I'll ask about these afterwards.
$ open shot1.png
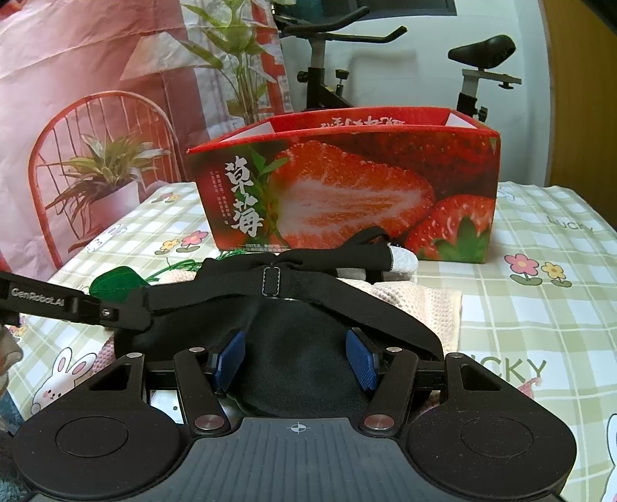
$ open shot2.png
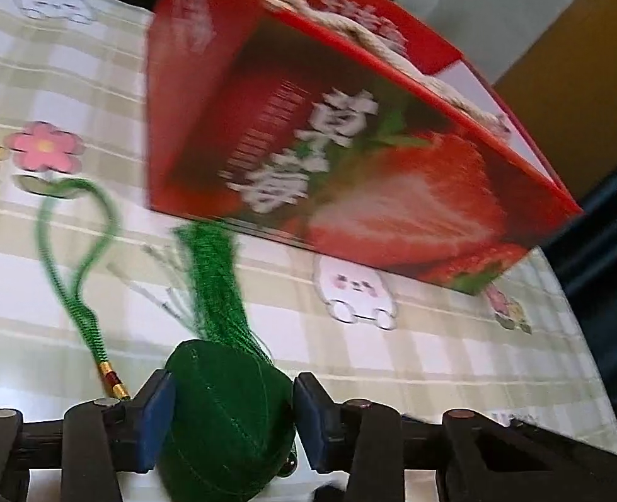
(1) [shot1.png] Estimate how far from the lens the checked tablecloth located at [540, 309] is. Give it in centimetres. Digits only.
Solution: 17.8
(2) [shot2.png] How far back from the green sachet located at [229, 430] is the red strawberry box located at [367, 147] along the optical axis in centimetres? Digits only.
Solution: 11.0
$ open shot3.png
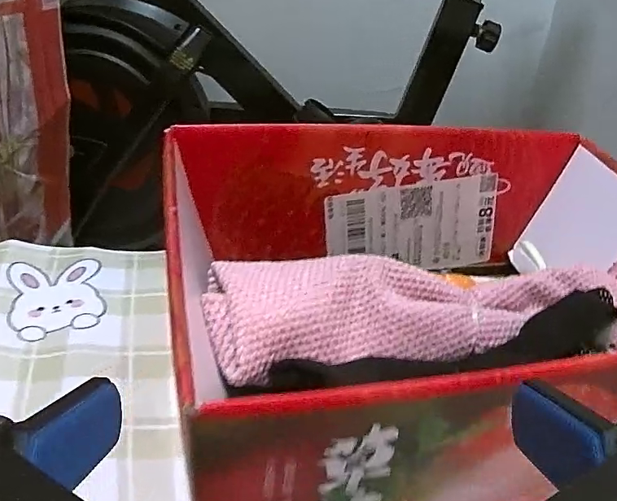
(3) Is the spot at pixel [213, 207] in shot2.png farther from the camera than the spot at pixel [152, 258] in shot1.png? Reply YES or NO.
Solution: NO
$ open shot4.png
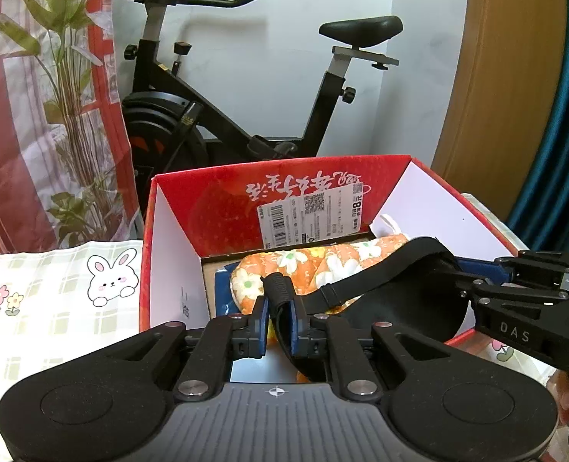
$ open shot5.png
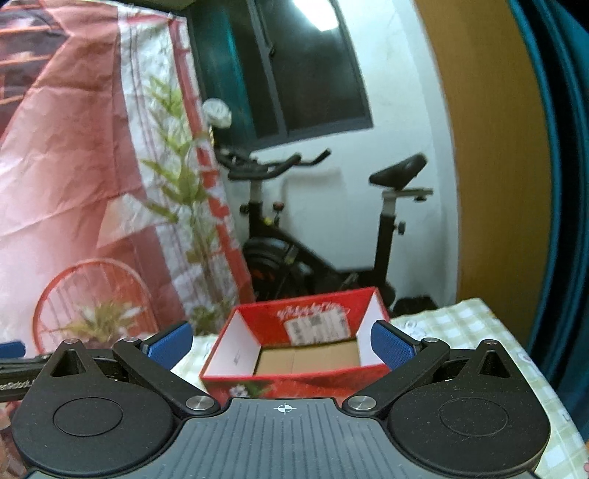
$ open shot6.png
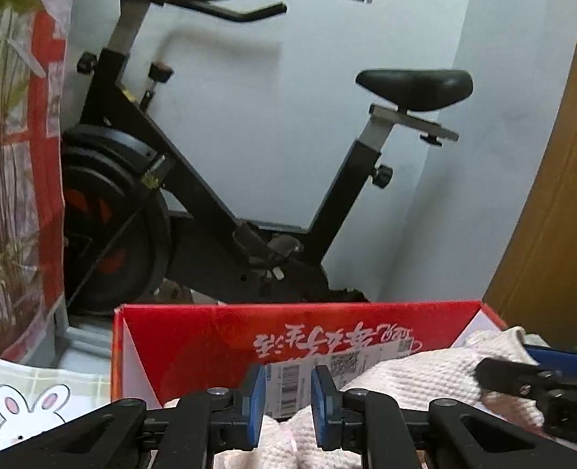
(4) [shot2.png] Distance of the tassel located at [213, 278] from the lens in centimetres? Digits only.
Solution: 23.5
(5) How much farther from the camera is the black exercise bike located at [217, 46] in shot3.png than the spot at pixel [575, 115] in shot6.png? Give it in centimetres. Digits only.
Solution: 48.5
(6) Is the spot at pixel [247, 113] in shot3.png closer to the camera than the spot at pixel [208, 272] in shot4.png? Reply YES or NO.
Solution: NO
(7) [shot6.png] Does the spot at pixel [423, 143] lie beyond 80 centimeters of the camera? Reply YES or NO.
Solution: YES
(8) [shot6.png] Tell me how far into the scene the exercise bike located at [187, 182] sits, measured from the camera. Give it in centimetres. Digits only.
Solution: 87.6
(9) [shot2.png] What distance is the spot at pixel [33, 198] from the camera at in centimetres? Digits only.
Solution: 20.0
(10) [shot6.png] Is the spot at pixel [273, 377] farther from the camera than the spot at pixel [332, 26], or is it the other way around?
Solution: spot at pixel [332, 26]
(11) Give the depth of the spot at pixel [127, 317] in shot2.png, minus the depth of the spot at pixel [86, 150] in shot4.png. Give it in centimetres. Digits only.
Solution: -37.5
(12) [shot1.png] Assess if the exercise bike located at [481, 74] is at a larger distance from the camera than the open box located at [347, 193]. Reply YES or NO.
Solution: YES
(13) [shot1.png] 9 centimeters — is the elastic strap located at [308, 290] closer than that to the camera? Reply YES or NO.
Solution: NO
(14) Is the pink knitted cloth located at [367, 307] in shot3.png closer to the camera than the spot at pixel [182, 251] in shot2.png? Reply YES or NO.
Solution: NO
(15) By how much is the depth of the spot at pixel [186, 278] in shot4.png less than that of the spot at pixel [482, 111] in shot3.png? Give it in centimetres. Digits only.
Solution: 103.5
